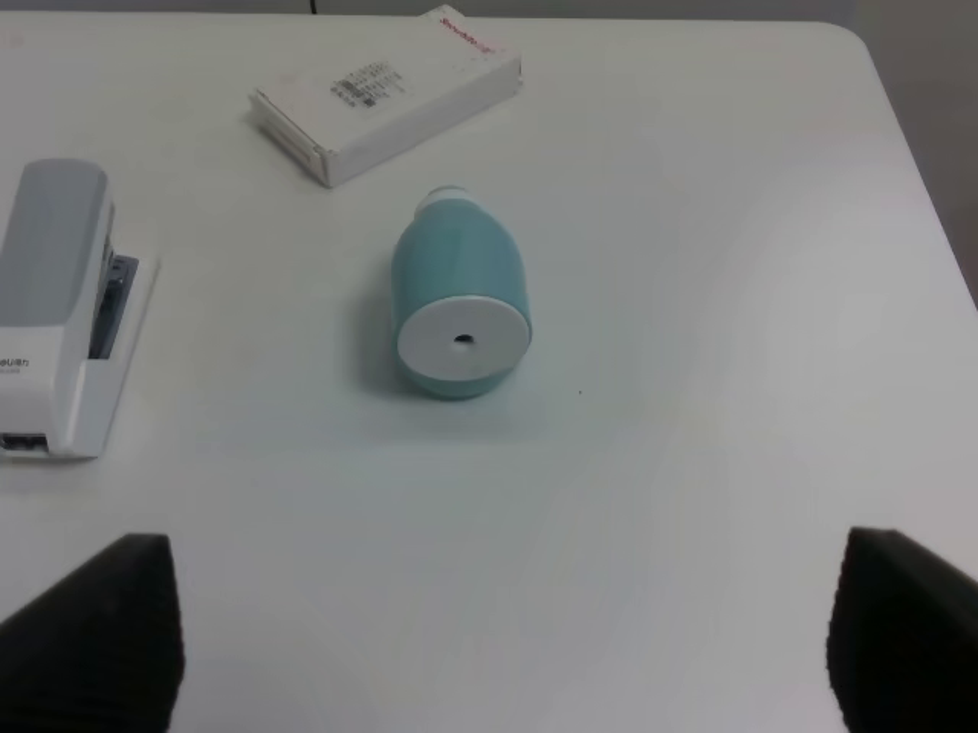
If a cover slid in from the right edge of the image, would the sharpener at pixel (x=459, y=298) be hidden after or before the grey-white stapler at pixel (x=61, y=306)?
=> before
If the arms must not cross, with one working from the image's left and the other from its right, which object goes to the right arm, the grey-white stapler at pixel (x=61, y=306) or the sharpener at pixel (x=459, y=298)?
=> the sharpener
